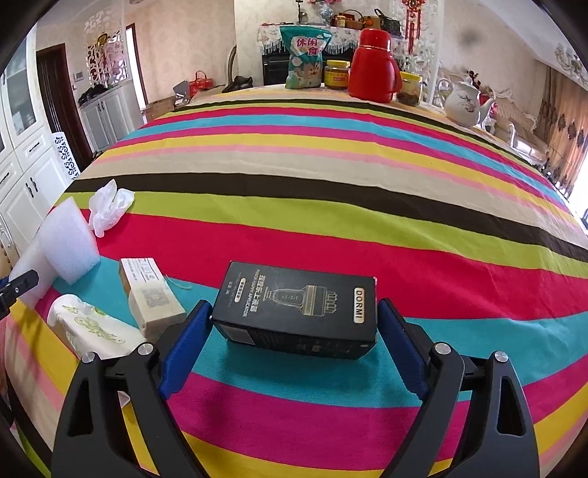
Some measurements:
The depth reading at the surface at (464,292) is 15.0 cm.
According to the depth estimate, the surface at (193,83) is 274.5 cm from the camera.
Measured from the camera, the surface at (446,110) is 51.1 cm away.
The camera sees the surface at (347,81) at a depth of 58.5 cm.
